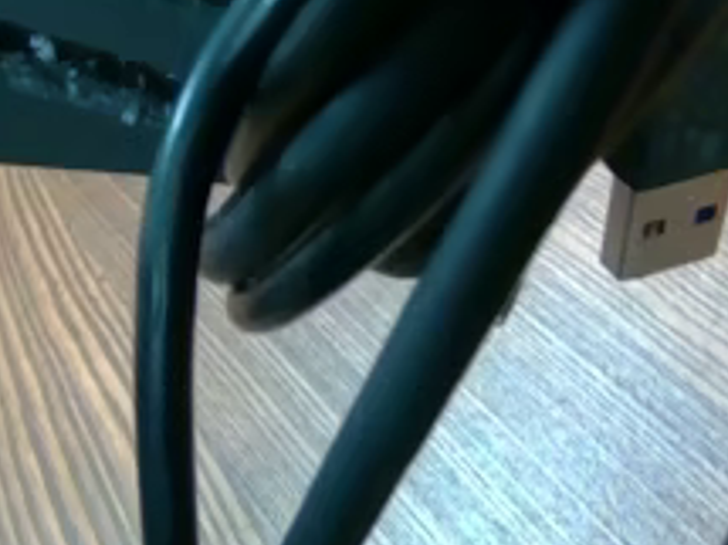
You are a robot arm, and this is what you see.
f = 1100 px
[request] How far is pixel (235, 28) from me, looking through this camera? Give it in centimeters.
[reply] It's 7.7 cm away.
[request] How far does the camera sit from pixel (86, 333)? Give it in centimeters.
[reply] It's roughly 40.7 cm from the lens.
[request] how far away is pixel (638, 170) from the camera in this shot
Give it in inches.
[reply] Around 4.4 in.
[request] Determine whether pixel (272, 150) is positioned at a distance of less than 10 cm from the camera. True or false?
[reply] true
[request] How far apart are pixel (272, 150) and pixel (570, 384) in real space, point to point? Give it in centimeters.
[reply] I get 25.2 cm.
